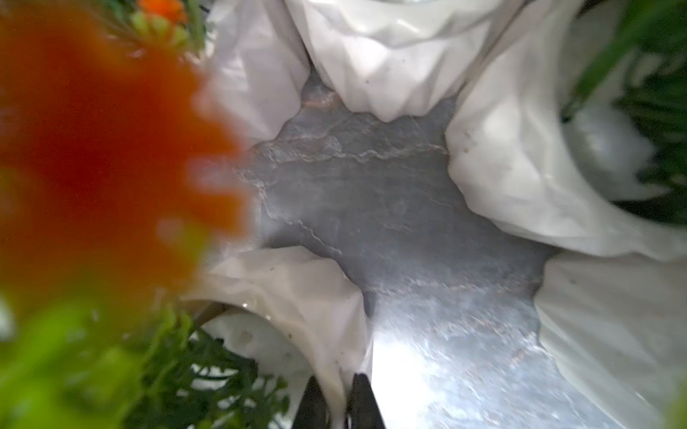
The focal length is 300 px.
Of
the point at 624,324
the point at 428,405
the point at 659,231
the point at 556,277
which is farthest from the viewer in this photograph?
the point at 428,405

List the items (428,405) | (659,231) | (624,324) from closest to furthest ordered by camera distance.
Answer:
1. (659,231)
2. (624,324)
3. (428,405)

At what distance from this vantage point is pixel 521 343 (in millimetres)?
160

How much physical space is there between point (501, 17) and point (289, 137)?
108 millimetres

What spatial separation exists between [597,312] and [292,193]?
0.146 metres

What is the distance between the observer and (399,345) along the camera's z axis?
0.544 feet

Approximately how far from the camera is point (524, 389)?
0.527 feet

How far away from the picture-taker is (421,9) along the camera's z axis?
0.085 m

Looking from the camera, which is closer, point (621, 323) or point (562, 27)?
point (562, 27)

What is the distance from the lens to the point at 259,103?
0.128 meters

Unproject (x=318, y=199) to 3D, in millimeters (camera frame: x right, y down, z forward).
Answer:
(-14, -8, 167)

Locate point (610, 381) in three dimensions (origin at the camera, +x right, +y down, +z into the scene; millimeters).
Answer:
(104, 61, 118)

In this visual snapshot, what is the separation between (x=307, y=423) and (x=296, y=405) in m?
0.023

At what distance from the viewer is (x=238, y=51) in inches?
3.94

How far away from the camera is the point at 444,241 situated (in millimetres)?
162

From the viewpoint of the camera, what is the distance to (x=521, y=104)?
87mm

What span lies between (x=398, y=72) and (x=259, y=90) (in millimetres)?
56

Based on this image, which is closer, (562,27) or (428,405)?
(562,27)

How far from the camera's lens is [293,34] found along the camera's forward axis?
131mm

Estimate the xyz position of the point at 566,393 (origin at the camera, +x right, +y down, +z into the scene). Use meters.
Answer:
(0.118, 0.089, 0.159)

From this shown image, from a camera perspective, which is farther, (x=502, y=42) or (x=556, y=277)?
(x=556, y=277)

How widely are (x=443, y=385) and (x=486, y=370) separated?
2.4cm
